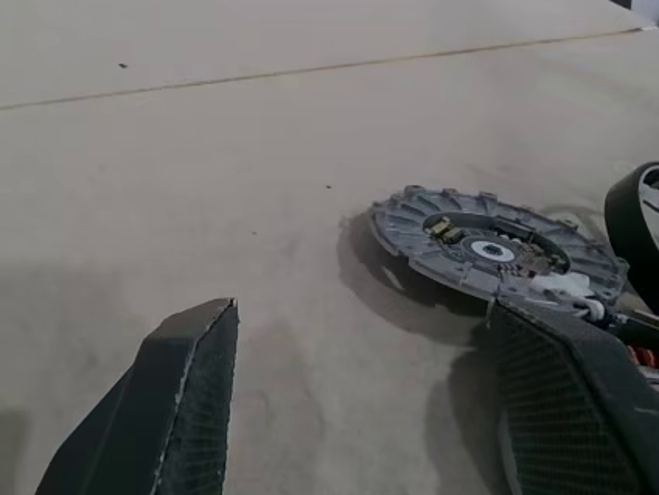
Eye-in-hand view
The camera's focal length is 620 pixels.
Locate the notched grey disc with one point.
(488,245)
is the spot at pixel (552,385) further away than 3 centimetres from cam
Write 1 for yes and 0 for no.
1
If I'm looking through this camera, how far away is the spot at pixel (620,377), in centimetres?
The camera is 7.2 centimetres from the spot at pixel (620,377).
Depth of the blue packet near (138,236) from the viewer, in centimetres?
I'd need a view that shows the blue packet, and this one doesn't.
